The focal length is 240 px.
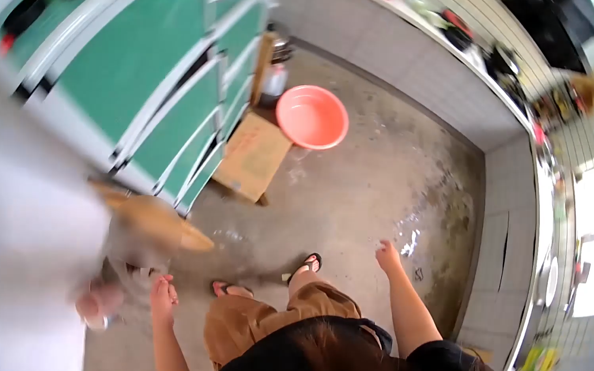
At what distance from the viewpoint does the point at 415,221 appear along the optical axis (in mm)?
1567

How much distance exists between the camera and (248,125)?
126.6 centimetres

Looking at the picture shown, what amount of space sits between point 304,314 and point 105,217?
97.6 centimetres

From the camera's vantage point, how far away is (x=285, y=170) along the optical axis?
54.92 inches

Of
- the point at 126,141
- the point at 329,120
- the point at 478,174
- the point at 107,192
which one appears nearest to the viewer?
the point at 126,141

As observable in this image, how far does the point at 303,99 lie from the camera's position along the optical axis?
4.309 feet

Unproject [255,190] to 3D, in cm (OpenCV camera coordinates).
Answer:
(-21.4, 2.8, 125.0)

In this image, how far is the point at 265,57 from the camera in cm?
101.7

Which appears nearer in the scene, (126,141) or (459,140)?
(126,141)

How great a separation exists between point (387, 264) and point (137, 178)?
69.3 cm

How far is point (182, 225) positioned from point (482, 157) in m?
2.376

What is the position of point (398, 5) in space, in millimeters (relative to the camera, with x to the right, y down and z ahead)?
(603, -1026, 1022)

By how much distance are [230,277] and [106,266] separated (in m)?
0.668

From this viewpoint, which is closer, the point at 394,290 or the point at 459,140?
the point at 394,290

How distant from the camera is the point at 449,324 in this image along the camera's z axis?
1.391 metres

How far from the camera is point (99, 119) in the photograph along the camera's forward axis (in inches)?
11.96

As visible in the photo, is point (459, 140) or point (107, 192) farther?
point (459, 140)

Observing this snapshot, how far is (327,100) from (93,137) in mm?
1250

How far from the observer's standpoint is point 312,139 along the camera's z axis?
1.369 m

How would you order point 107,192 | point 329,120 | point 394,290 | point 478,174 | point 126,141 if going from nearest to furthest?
point 126,141
point 394,290
point 107,192
point 329,120
point 478,174

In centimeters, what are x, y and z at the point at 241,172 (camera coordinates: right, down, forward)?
(-27.9, -6.6, 121.2)

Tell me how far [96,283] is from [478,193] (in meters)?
2.659

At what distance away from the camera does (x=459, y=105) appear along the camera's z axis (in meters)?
1.368
